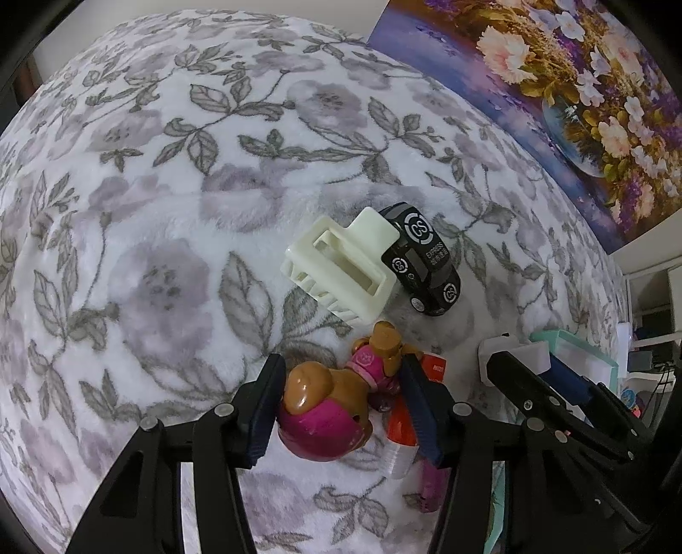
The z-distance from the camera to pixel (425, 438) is 0.07 metres.
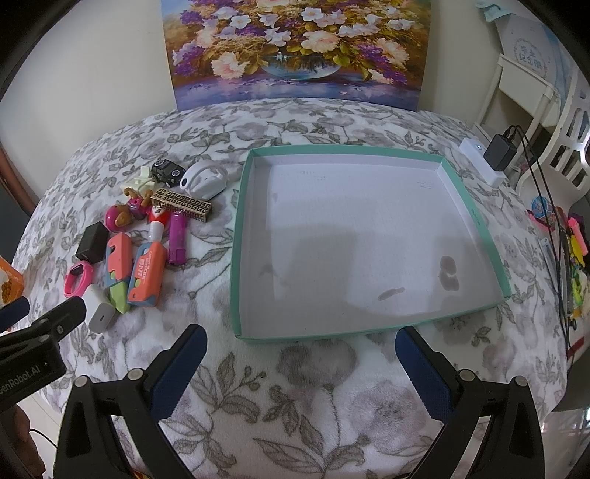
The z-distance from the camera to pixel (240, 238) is 0.22 metres.
